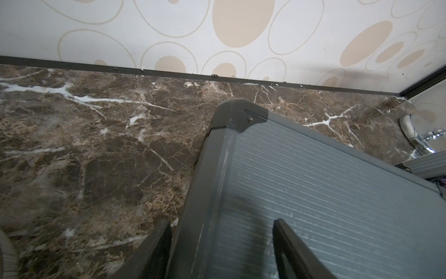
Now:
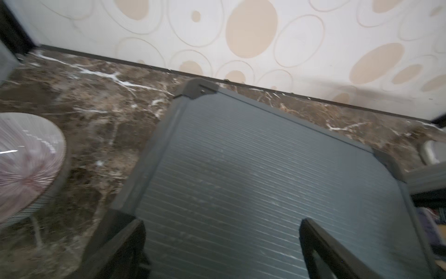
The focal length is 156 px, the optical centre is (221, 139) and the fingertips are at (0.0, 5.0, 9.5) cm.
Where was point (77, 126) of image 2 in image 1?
[16, 181]
